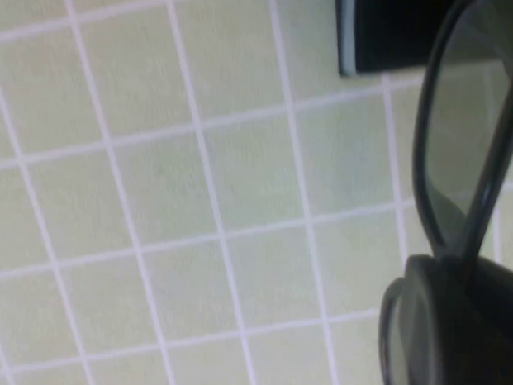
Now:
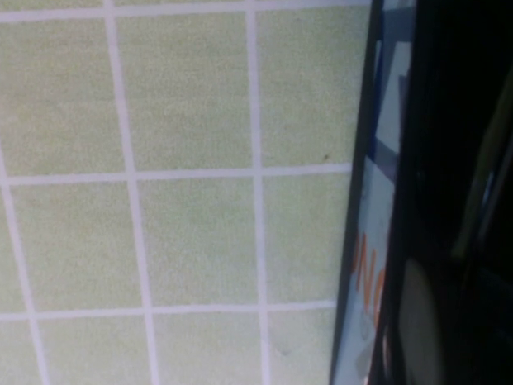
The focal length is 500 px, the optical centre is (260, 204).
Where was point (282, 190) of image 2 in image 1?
out of view
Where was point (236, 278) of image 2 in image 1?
out of view
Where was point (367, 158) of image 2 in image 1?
out of view
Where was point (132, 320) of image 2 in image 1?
[154, 14]
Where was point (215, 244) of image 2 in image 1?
out of view
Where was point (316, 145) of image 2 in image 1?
out of view
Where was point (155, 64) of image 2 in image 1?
out of view
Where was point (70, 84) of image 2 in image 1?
out of view
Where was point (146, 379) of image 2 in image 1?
[174, 75]
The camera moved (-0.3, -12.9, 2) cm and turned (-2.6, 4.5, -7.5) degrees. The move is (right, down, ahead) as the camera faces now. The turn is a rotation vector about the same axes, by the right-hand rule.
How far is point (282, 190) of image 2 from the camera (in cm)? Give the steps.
Same point in image 1: out of view, so can't triangulate
Depth ≈ 15.6 cm
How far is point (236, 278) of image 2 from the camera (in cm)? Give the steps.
Same point in image 1: out of view, so can't triangulate
Depth ≈ 16.6 cm
